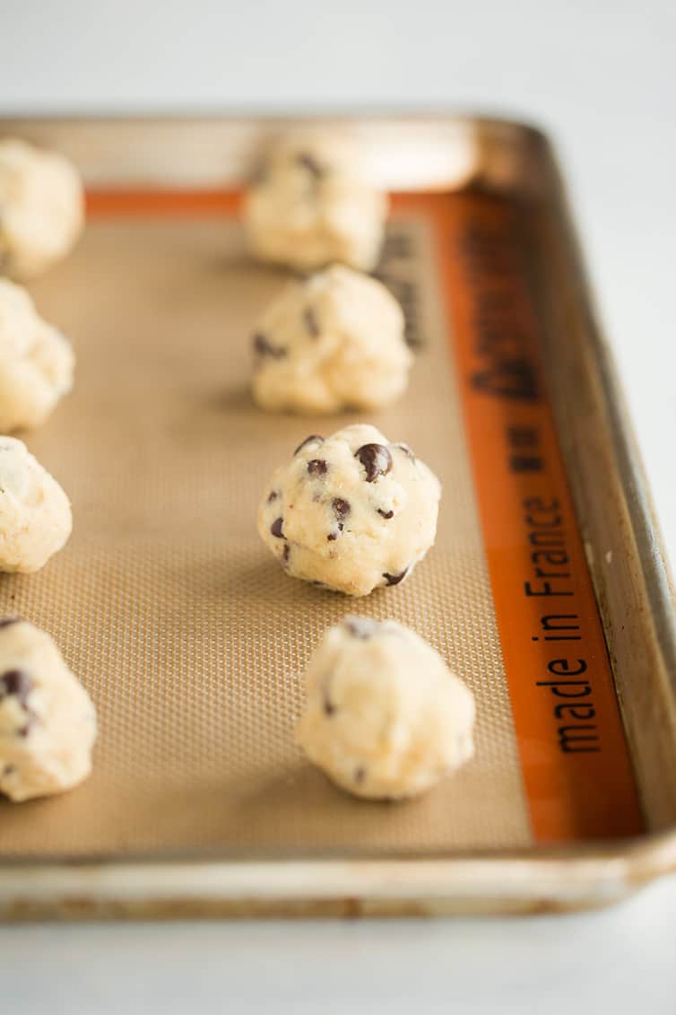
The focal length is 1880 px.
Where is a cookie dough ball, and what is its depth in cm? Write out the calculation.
Pixel: (350, 511)
Opposite edges: (258, 527), (439, 496)
Size in the image = sqrt((439 - 258)**2 + (527 - 496)**2) = 184 px
Real size ~ 4.0 cm
Depth = focal length * real size / size in the image = 1880 * 4.0 / 184 = 40.9 cm
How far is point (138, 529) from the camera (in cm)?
43.5
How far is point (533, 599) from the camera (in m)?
0.422
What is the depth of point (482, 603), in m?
0.420
